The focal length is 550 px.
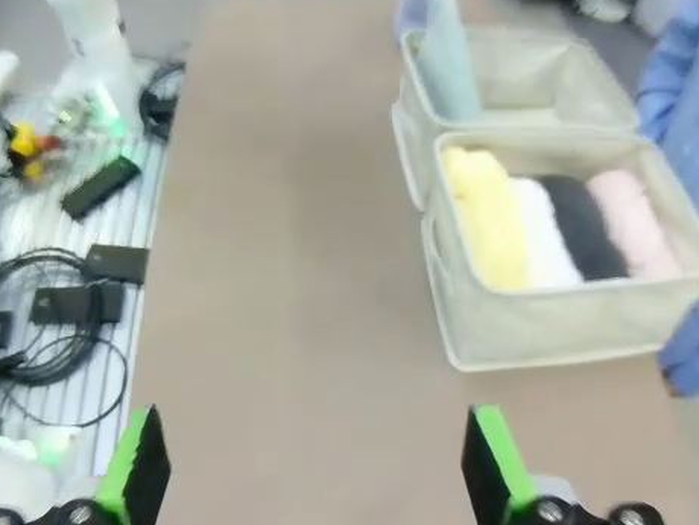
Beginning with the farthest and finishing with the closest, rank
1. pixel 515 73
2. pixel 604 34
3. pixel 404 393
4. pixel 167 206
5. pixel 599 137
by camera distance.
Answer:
pixel 604 34, pixel 515 73, pixel 167 206, pixel 599 137, pixel 404 393

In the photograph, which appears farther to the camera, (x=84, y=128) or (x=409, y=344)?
(x=84, y=128)

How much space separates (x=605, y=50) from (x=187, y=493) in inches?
116.86

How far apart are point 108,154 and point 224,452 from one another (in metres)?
0.693

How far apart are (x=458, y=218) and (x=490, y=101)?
0.383 m

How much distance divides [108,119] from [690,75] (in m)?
1.023

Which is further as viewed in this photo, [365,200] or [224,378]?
[365,200]

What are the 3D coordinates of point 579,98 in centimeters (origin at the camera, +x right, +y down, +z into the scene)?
(34.7, -24.4, 75.4)

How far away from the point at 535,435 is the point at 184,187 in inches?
20.98

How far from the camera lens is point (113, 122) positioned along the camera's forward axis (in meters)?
0.989

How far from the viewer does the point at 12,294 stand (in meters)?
0.773

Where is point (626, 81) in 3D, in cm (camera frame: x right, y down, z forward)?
(142.5, -91.4, 247.1)

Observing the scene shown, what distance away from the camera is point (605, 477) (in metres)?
0.498

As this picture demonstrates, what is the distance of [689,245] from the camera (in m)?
0.534

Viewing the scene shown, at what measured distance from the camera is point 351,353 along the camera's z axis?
0.580 meters

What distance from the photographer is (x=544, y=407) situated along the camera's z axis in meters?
0.545

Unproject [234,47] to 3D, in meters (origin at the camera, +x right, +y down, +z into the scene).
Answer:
(-0.201, -0.386, 0.927)

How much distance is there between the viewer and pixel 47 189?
92.0 cm

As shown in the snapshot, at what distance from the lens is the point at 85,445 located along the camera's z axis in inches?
25.20

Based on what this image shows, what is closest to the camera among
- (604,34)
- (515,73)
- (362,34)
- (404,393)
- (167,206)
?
(404,393)

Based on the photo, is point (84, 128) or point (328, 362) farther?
point (84, 128)

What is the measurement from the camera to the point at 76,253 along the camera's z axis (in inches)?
32.69

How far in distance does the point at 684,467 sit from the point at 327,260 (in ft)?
1.575
